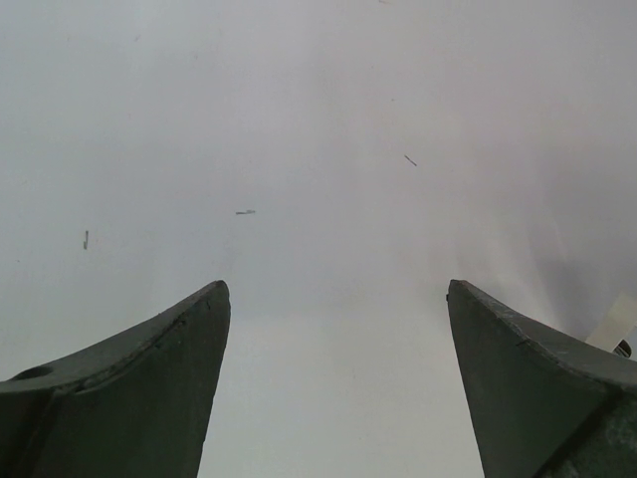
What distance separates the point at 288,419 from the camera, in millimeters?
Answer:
256 millimeters.
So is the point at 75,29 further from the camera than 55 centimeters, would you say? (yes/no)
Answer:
No.
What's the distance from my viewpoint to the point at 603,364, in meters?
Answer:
0.074 meters.
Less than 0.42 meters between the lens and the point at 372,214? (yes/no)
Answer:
Yes.
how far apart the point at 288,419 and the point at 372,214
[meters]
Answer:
0.151 meters.
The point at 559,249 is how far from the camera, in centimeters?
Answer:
32.9 centimeters.
